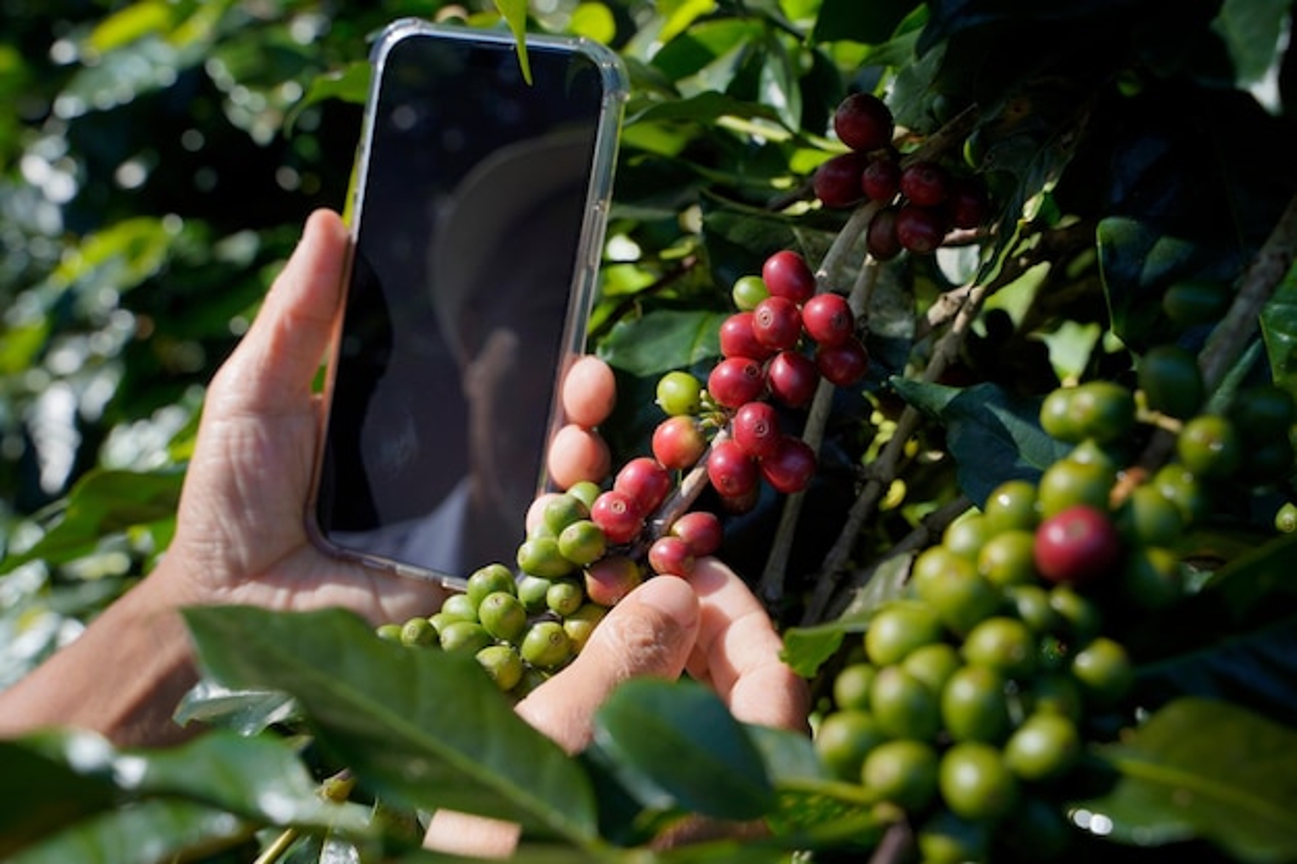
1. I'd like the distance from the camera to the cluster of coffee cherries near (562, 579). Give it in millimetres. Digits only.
426
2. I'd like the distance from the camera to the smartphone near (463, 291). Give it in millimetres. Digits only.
545
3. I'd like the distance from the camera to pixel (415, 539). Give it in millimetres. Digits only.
531
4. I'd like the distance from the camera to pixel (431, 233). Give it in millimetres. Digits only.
545
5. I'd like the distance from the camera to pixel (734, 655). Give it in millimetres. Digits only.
420
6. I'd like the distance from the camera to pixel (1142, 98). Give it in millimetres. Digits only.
396
